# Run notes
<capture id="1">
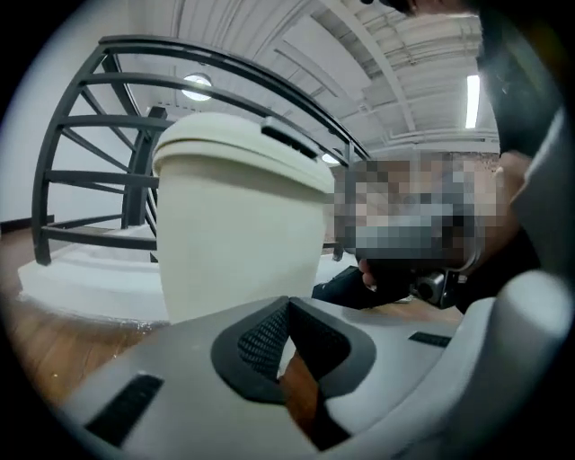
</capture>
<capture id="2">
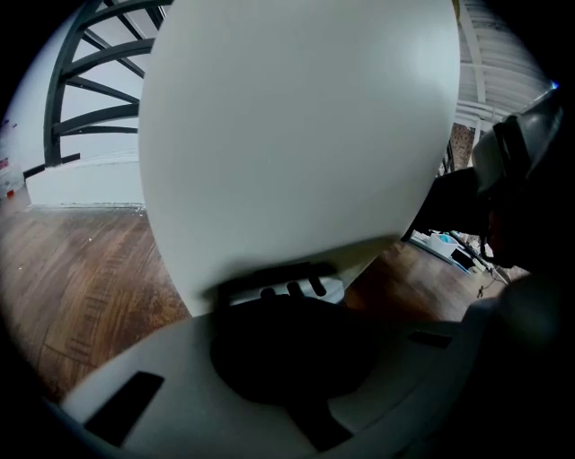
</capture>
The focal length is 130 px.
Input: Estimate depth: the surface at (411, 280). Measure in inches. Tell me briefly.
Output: 8.8 inches from the camera.
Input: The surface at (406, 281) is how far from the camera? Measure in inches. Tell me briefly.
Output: Roughly 8.6 inches.
